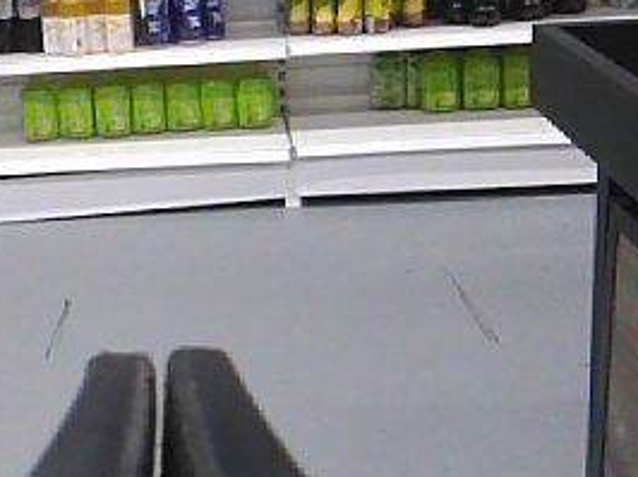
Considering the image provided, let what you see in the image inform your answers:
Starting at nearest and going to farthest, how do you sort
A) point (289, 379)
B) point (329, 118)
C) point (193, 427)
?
1. point (193, 427)
2. point (289, 379)
3. point (329, 118)

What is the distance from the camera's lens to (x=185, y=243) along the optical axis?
282.6 centimetres

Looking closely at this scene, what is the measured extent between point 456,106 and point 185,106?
72.5cm

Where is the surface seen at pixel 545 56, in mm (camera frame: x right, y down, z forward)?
(252, -207, 1378)

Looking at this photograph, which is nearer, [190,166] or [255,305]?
[255,305]

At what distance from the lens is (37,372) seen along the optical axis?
221.5cm

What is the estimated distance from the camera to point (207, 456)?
9.5cm

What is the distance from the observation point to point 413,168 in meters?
3.051

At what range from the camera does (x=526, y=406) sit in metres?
2.092

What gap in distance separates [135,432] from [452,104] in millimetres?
3186

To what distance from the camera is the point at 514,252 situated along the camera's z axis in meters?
2.750

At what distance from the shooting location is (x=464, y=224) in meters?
2.918

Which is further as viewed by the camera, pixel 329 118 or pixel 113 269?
pixel 329 118

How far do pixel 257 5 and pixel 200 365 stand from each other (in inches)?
126.26

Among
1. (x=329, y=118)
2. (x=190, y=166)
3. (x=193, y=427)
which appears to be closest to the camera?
(x=193, y=427)

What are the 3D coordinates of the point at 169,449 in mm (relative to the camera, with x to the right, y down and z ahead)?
(-13, 18, 100)

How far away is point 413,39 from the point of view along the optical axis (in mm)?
3017

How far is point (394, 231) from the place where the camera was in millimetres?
2890

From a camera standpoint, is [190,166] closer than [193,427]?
No

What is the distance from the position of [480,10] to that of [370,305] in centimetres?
96.4

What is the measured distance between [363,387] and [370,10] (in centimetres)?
121.2

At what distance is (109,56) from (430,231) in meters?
0.903

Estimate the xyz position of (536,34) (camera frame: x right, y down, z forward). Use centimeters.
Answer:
(24.6, -23.5, 139.7)
